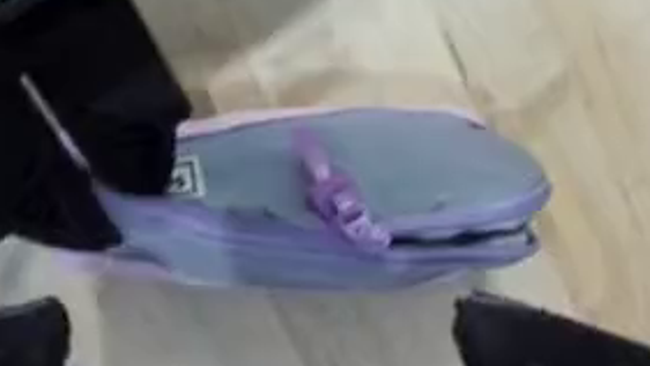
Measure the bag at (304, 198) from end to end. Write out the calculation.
Physical size ≈ 17.4 cm
Opposite edges: (98, 198), (547, 198)
Size in pixels = 547 − 98 = 449 px
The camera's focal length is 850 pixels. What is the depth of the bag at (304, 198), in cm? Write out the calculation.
Depth = focal length × physical size ÷ size in pixels = 850 × 17.4 ÷ 449 = 32.9 cm
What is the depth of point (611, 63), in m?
0.415
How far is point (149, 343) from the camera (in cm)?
43.1
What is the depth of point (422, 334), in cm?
43.5
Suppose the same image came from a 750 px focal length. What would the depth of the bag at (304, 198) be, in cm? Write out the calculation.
Depth = focal length × physical size ÷ size in pixels = 750 × 17.4 ÷ 449 = 29.1 cm
